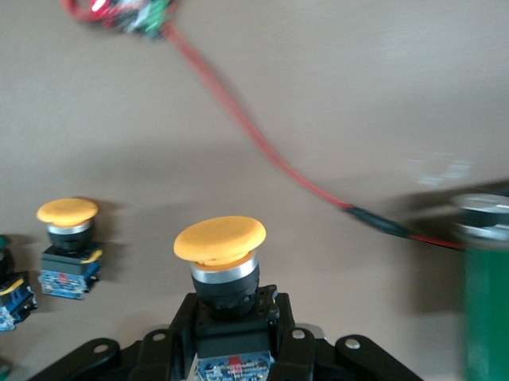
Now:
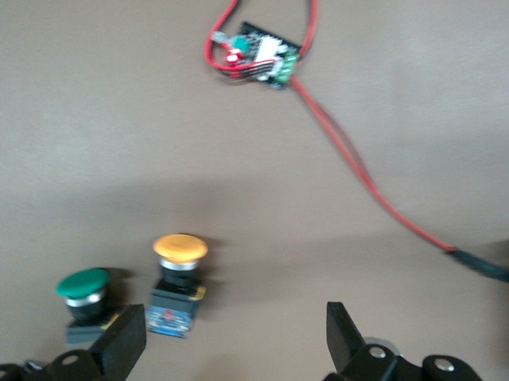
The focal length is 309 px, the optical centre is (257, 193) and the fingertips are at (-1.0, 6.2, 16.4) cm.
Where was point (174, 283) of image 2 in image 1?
[61, 247]
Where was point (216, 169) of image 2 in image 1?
[100, 130]
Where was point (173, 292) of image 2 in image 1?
[64, 256]
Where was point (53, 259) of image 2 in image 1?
out of view
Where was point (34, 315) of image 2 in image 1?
out of view
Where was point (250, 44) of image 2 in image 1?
out of view
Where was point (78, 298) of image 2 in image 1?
out of view
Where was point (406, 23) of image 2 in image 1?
out of view
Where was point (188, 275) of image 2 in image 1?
[76, 239]
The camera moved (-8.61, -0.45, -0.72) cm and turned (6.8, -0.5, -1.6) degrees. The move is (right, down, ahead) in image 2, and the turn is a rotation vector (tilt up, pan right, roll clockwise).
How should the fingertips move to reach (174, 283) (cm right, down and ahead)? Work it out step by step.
In image 1: (61, 247)
Lens distortion: small
Corrected for the turn = (61, 247) rotated by (-6.8, 0.5, 1.6) degrees = (58, 280)
Disparity in x = 58 - 174 = -116 px
Pixels from centre = 58 - 257 = -199 px
Depth = (focal length × move right - pixels from centre × move ahead) / disparity = (309 × (-8.61) - (-199) × (-0.72)) / (-116) = (-2660.49 - 143.28) / (-116) = -2803.77 / (-116) = 24.2 cm
Right of the camera = (x - centre x) × depth / focal length = (174 - 257) × 24.2 / 309 = -6.5 cm
Down from the camera = (y - centre y) × depth / focal length = (283 - 193) × 24.2 / 309 = 7.0 cm
Offset = (right, down, depth) - fingertips = (-6.5, 7.0, 24.2) - (-1.0, 6.2, 16.4) = (-5.5, 0.8, 7.8) cm
Would closing now pinch that exact spot? no
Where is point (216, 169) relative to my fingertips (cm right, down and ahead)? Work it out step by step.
In image 1: (100, 130)
Lens distortion: small
Corrected for the turn = (100, 130) rotated by (-6.8, 0.5, 1.6) degrees = (107, 163)
Disparity in x = 107 - 216 = -109 px
Pixels from centre = 107 - 257 = -150 px
Depth = (focal length × move right - pixels from centre × move ahead) / disparity = (309 × (-8.61) - (-150) × (-0.72)) / (-109) = (-2660.49 - 108) / (-109) = -2768.49 / (-109) = 25.4 cm
Right of the camera = (x - centre x) × depth / focal length = (216 - 257) × 25.4 / 309 = -3.4 cm
Down from the camera = (y - centre y) × depth / focal length = (169 - 193) × 25.4 / 309 = -2.0 cm
Offset = (right, down, depth) - fingertips = (-3.4, -2.0, 25.4) - (-1.0, 6.2, 16.4) = (-2.4, -8.2, 9.0) cm
Would closing now pinch that exact spot? no
